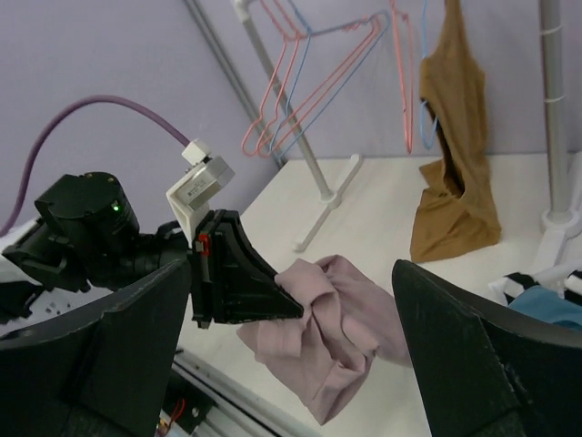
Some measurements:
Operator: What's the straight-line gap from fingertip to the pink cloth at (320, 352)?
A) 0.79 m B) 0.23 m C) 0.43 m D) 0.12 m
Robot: B
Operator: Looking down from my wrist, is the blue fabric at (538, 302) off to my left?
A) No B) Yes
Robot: A
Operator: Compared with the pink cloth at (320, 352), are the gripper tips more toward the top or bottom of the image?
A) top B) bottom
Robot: A
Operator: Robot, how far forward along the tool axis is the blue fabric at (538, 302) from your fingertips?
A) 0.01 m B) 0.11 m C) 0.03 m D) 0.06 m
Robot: B
